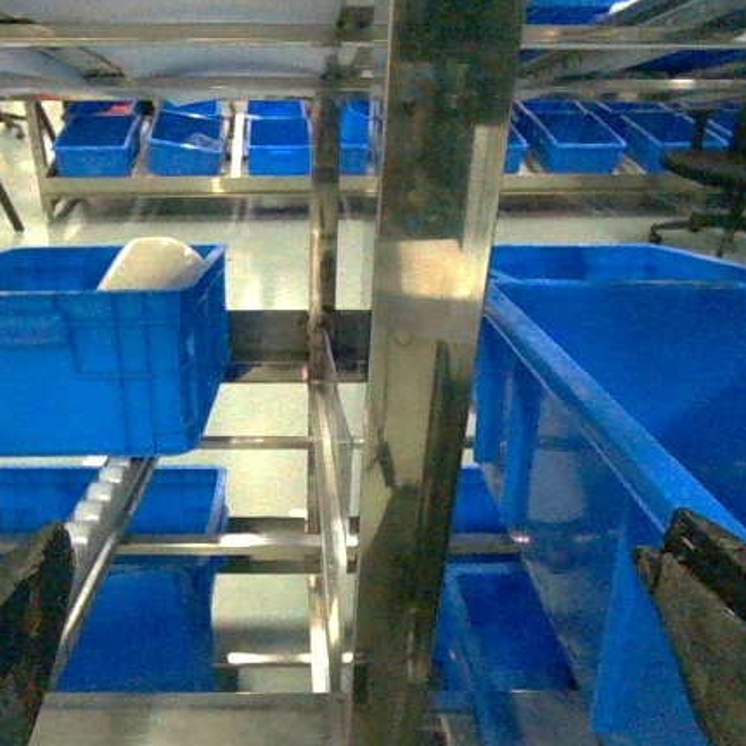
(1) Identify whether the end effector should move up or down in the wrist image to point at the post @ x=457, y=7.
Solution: up
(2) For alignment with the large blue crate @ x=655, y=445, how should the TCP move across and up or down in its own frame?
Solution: right: 138 mm, down: 102 mm
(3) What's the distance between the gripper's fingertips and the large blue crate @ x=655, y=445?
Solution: approximately 240 mm
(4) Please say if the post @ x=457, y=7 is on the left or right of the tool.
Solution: right
